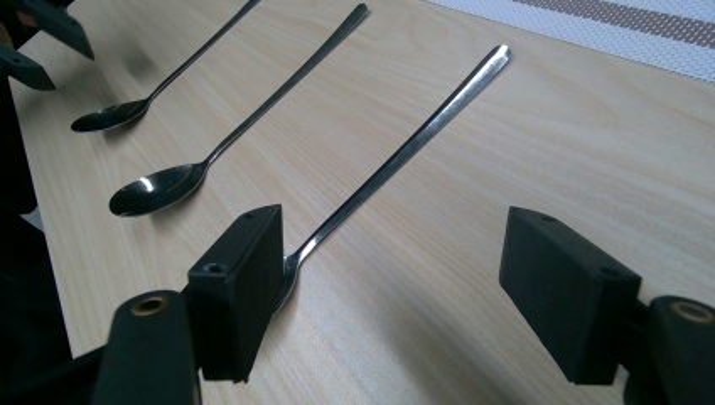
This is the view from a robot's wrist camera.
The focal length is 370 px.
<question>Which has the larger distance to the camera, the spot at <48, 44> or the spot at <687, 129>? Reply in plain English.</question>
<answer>The more distant is the spot at <48, 44>.</answer>
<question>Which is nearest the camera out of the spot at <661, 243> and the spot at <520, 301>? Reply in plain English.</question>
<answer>It looks like the spot at <520, 301> is nearer.</answer>
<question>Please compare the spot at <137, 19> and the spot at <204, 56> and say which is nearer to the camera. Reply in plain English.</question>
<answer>The spot at <204, 56> is nearer.</answer>
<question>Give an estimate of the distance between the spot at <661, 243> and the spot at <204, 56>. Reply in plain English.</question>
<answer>Roughly 28.4cm in a straight line.</answer>
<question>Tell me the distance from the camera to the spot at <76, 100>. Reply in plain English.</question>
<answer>About 31.5cm from the camera.</answer>
